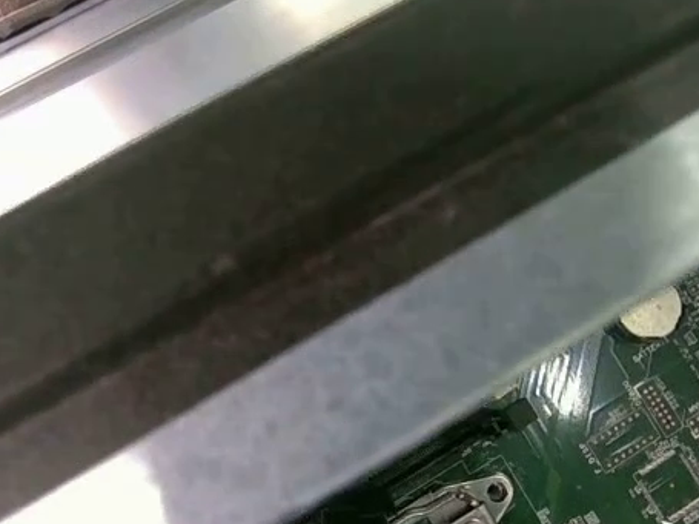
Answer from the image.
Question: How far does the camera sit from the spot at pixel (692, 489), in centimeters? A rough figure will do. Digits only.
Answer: 18

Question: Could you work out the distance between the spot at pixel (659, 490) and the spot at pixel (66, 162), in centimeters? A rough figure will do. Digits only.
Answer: 21

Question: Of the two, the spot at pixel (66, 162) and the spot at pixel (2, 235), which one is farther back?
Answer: spot at pixel (66, 162)

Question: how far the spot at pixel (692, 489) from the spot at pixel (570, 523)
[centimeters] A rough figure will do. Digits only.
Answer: 4

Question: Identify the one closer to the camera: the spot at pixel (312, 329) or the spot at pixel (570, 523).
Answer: spot at pixel (312, 329)

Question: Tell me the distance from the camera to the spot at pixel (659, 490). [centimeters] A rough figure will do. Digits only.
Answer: 18

